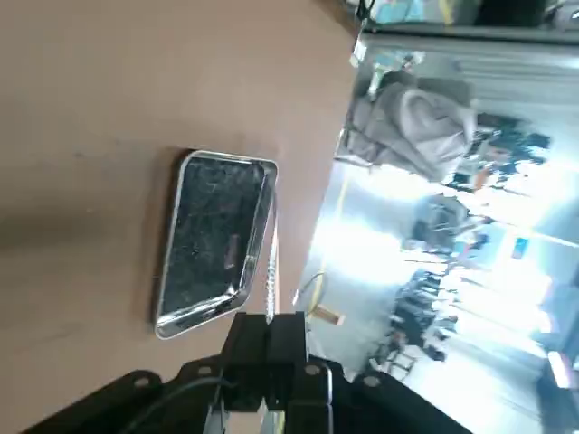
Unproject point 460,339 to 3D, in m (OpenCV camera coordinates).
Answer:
(2.880, 2.043, 5.967)

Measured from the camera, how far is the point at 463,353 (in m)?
5.86

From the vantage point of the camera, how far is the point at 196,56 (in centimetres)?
40.1

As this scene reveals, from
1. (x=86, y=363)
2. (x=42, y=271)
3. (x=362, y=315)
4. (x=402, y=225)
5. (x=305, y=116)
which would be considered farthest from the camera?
(x=402, y=225)

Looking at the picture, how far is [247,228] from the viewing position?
591 mm

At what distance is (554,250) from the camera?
5202mm

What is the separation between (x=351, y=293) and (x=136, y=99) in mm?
4021

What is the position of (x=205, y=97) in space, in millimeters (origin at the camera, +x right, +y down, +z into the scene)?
(-107, -153, 431)

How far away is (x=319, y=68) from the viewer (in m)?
0.62

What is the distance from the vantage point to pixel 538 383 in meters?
5.32

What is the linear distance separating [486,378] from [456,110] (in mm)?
5489

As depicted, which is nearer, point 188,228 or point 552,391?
point 188,228

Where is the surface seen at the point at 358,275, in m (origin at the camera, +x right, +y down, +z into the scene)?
(0.793, 0.652, 4.181)

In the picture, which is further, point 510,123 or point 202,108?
point 510,123

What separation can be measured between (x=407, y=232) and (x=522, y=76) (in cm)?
259.3

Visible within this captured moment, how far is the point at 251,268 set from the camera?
0.61m

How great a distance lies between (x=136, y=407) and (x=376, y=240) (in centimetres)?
443.7

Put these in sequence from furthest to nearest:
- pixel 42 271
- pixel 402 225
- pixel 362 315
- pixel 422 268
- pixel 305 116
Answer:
pixel 422 268, pixel 402 225, pixel 362 315, pixel 305 116, pixel 42 271

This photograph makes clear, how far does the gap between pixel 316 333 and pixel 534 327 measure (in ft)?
13.69

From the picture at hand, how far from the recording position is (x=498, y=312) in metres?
5.67

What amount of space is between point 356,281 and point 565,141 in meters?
3.53

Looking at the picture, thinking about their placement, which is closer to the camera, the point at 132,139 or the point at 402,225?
the point at 132,139

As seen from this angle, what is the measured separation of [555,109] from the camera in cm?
436.9
